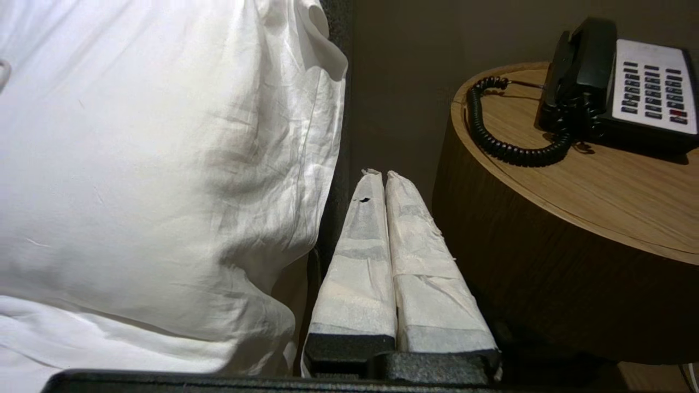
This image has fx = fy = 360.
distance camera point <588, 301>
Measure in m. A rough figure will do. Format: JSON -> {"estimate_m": 0.33}
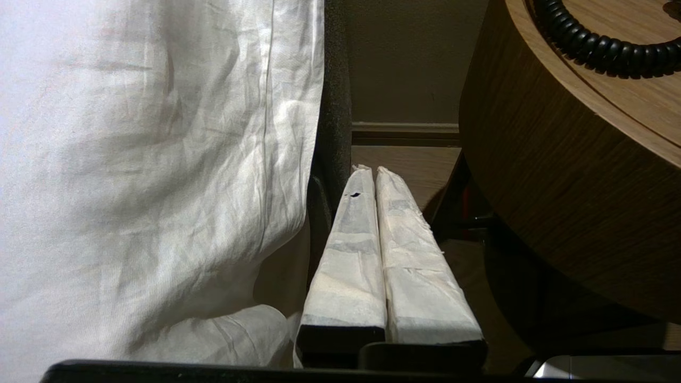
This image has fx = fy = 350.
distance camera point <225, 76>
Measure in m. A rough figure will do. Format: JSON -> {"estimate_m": 0.20}
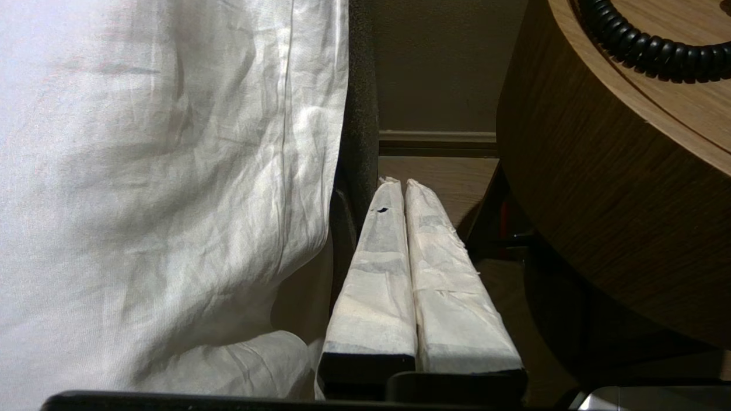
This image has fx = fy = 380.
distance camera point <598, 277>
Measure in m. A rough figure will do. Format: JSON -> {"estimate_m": 0.29}
